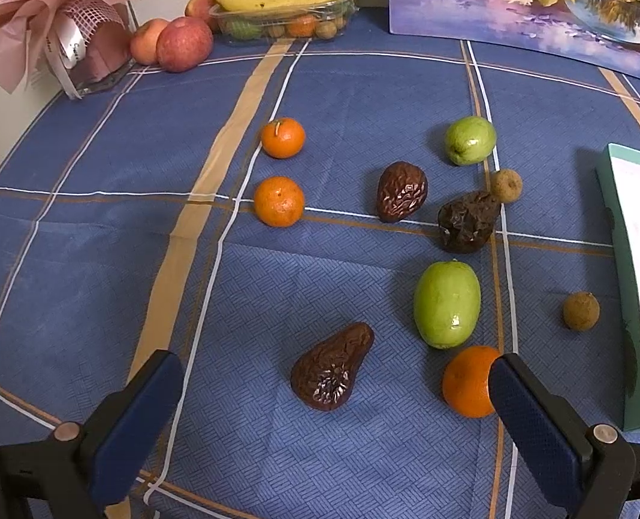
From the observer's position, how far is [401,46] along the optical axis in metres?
0.372

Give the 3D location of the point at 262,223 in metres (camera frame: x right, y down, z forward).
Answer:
(-0.042, -0.026, 0.264)

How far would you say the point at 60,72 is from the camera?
347mm

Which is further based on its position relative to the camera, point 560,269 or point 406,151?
point 406,151

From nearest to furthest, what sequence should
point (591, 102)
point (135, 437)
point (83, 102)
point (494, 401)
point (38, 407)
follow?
point (135, 437)
point (494, 401)
point (38, 407)
point (591, 102)
point (83, 102)

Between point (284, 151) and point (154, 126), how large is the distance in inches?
6.83

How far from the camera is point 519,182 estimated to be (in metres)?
0.236

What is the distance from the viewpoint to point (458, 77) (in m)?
0.327

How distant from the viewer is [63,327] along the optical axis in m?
0.239

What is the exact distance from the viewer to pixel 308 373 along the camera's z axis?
0.181 meters

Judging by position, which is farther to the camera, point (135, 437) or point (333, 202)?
point (333, 202)

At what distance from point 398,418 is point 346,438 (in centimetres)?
3.1

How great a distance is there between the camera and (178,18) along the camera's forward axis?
375 millimetres

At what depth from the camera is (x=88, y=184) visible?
1.047ft

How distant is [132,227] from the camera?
0.279 metres

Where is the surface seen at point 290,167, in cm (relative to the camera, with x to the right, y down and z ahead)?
(-2.4, -7.3, 28.8)

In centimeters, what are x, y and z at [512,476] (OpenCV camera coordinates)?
(10.5, 12.2, 15.9)

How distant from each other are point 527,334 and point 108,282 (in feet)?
0.985

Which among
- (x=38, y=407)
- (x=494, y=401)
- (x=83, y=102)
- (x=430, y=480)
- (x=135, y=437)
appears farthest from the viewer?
(x=83, y=102)

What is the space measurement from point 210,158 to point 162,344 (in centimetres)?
16.7

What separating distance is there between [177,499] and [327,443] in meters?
0.098

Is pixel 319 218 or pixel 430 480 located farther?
pixel 319 218

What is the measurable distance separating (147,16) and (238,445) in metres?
0.643
